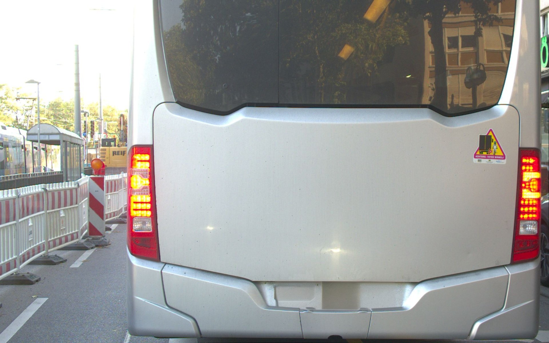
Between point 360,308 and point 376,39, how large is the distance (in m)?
1.56

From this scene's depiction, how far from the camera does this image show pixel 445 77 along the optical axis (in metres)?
5.74

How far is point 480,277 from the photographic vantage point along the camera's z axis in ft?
18.7

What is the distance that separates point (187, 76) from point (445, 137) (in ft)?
5.08

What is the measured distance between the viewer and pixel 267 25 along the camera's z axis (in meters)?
5.70

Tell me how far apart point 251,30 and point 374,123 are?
0.89 m

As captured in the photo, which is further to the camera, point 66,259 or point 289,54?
point 66,259

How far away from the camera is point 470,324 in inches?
226

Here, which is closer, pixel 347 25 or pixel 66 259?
pixel 347 25

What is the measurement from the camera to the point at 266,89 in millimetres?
5709

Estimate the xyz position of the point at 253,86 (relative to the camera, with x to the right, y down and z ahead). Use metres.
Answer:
(-0.11, -0.47, 5.72)

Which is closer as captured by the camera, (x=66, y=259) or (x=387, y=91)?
(x=387, y=91)

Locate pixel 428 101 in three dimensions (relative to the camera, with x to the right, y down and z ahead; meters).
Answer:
(0.91, -0.39, 5.73)

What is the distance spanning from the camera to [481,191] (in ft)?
18.8

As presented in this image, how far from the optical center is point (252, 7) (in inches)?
224

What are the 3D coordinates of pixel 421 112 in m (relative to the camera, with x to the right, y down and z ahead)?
(0.88, -0.33, 5.81)

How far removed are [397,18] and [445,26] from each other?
0.28 metres

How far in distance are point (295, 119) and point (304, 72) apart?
0.28 meters

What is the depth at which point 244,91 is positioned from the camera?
225 inches

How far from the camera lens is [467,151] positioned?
18.8ft

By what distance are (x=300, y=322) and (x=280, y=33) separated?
168cm
